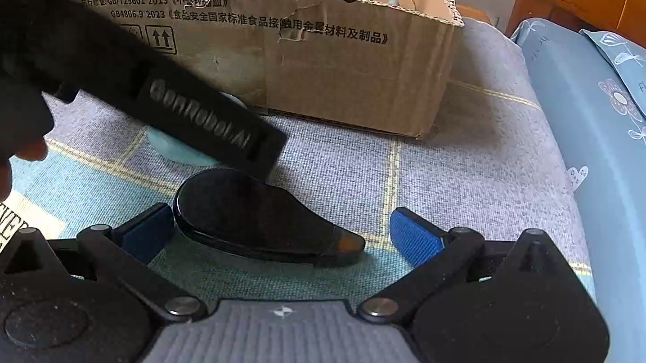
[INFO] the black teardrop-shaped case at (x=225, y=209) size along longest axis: 82 mm
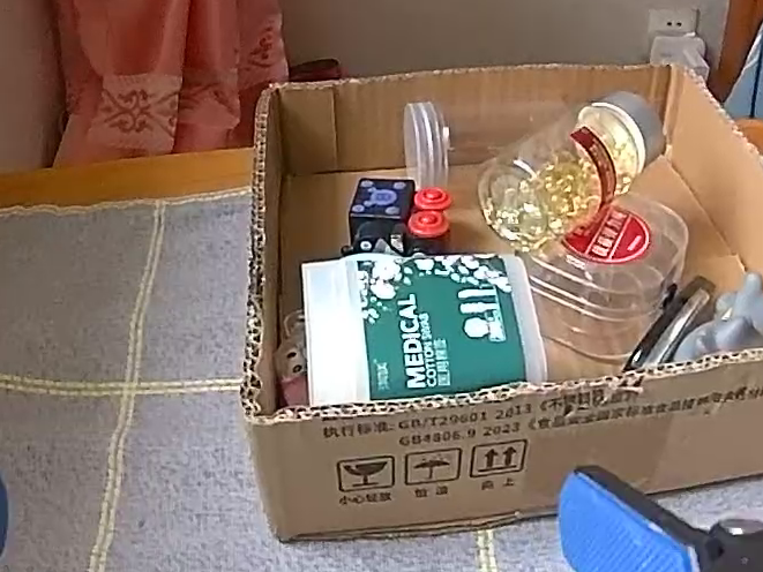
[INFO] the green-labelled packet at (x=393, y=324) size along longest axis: 81 mm
